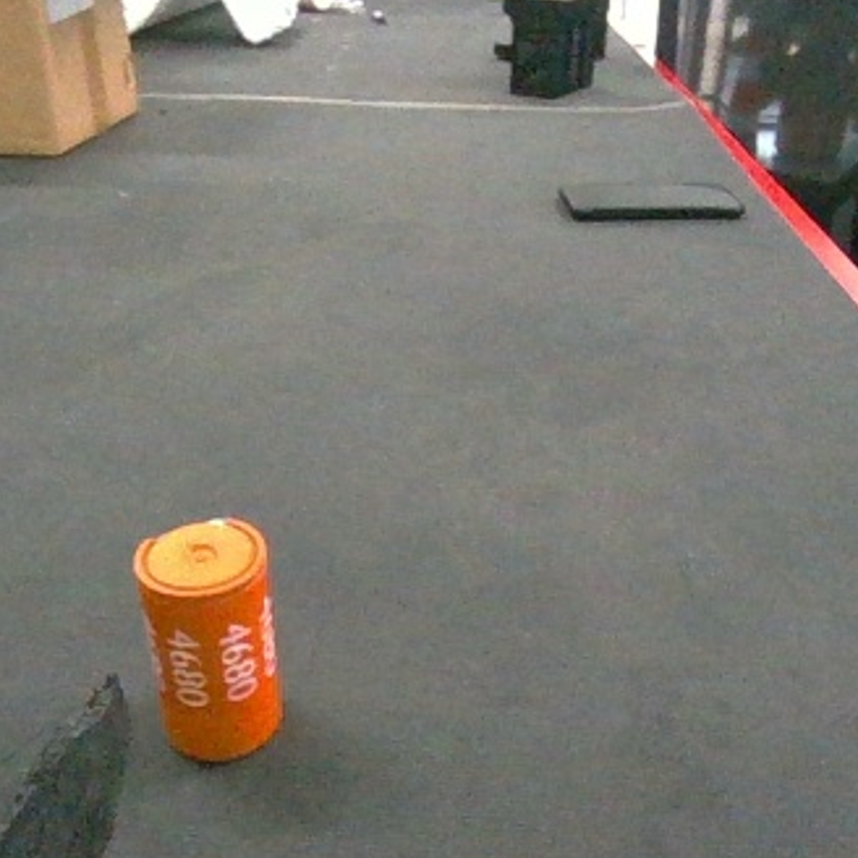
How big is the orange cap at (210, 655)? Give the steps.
Real span ≈ 8.8 cm
Edges: (197, 520), (221, 762)
Span in pixels = √((221 - 197)² + (762 - 520)²) = 243 px
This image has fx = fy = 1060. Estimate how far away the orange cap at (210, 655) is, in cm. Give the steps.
Depth = focal length × real span / span in pixels = 1060 × 8.8 / 243 = 38.4 cm
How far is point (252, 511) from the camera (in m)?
0.535
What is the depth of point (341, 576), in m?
0.486
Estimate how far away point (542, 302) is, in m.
0.808
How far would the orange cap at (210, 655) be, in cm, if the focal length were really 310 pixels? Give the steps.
Depth = focal length × real span / span in pixels = 310 × 8.8 / 243 = 11.2 cm
